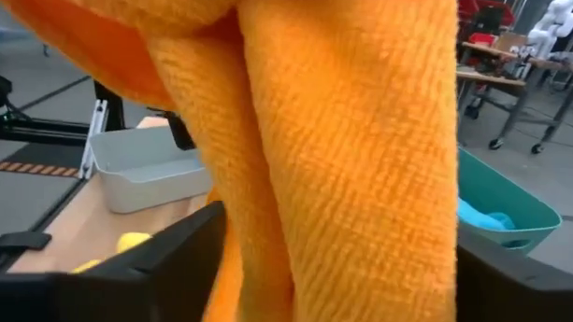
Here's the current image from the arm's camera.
### Find the distance between pixel (511, 155) and the camera. (Unit: inches) Use a full sentence.
Looking through the camera, pixel (511, 155) is about 121.9 in away.

### Find the distance between the towel located at (349, 132) and the camera. (Unit: inches) Use a full sentence.
Looking through the camera, the towel located at (349, 132) is about 2.4 in away.

### Find the distance between pixel (372, 236) and the camera. (Unit: inches) Use a full sentence.
Looking through the camera, pixel (372, 236) is about 2.4 in away.

